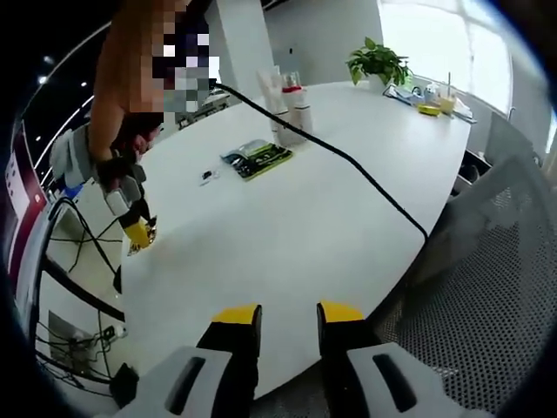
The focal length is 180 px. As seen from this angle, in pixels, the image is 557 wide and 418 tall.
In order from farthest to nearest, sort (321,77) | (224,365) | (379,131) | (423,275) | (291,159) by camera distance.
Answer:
(321,77) → (379,131) → (291,159) → (423,275) → (224,365)

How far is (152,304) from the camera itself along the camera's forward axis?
0.588ft

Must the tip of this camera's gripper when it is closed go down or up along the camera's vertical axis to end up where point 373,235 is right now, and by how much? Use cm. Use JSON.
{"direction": "up", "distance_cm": 3.2}

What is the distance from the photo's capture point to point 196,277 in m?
0.202

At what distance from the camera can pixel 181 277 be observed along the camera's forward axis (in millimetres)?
204

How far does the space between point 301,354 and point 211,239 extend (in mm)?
185

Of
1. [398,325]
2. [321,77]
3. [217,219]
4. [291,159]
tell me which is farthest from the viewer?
[321,77]

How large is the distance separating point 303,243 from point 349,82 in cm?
164.1

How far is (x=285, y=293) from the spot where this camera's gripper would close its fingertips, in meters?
0.056

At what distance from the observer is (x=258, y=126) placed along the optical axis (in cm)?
52.5

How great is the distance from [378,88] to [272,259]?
1143 mm

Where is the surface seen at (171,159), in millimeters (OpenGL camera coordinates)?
(-394, 206, -511)

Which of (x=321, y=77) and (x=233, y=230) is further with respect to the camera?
(x=321, y=77)

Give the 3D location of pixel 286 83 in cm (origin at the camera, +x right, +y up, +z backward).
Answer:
(0.0, 29.7, -31.8)

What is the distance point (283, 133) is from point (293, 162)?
0.283 ft

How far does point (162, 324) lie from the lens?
6.28 inches

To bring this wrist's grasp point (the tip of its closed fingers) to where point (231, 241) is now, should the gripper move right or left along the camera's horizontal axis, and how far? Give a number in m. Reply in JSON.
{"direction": "left", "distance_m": 0.070}

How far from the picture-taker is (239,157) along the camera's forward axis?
1.271 ft

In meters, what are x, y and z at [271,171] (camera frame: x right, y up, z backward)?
(-0.029, 0.088, -0.327)

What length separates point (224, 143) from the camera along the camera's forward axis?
1.583ft

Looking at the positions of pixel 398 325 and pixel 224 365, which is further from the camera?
pixel 398 325

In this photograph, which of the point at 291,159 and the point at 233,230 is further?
the point at 291,159

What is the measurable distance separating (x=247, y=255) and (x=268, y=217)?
0.206 ft

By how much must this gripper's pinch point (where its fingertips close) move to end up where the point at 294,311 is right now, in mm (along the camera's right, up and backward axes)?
(10, -37, -37)

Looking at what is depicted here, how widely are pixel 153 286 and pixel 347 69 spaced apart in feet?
9.963

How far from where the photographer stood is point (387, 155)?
31.4 cm

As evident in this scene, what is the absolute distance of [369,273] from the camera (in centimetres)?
17.2
